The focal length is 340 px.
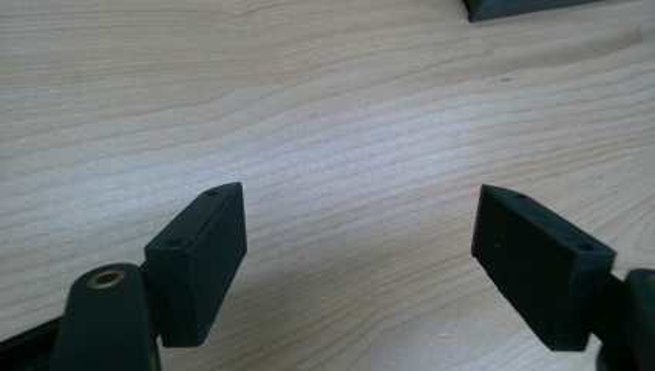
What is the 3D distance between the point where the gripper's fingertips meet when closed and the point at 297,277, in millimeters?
40

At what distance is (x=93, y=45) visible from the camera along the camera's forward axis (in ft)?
0.501

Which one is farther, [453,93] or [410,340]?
[453,93]

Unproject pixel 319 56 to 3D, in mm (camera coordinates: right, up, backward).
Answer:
(-5, 68, -175)

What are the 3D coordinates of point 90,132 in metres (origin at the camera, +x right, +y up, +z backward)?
(-0.098, 0.022, -0.137)

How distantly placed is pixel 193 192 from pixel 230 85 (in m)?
0.056

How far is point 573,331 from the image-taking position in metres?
0.070

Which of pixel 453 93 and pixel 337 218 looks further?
pixel 453 93

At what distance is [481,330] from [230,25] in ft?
0.607

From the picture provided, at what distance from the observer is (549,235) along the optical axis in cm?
7.2

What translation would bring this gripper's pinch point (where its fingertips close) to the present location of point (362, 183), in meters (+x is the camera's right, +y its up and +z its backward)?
(0.006, 0.009, -0.039)

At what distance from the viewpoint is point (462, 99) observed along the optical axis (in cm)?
18.2

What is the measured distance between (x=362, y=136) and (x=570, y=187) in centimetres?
11.3

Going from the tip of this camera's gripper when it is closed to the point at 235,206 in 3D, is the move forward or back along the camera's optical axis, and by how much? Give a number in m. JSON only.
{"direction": "back", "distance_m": 0.021}

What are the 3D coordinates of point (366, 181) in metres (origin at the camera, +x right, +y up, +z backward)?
(0.018, 0.002, -0.153)

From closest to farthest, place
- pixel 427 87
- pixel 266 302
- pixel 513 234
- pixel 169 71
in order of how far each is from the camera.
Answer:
pixel 513 234 → pixel 266 302 → pixel 169 71 → pixel 427 87

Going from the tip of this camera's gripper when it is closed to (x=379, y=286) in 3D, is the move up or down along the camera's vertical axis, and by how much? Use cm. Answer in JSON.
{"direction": "down", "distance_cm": 3.3}

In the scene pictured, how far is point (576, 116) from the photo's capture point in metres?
0.194

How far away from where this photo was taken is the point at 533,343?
0.139 metres

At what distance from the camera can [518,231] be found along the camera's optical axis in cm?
8.2

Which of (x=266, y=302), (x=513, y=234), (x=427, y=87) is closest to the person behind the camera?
(x=513, y=234)

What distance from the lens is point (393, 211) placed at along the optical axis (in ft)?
0.491

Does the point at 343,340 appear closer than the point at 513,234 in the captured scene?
No

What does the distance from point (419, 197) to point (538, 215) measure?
7.6 cm

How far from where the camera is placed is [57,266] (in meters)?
0.117

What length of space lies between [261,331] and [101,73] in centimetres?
13.1
